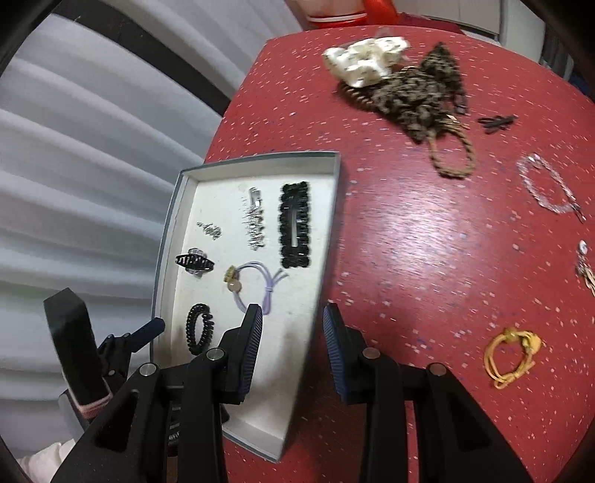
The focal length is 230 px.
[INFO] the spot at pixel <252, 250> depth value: 0.225 metres
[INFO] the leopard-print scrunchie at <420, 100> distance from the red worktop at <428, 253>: 0.137 metres
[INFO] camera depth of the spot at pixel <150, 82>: 0.273 metres
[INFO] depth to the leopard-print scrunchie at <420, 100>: 0.145 metres
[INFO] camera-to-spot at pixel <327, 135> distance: 0.214 metres
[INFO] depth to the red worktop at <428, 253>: 0.159 metres
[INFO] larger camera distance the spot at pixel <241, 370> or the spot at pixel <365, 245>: the spot at pixel <365, 245>
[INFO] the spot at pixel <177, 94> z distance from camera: 0.335 metres
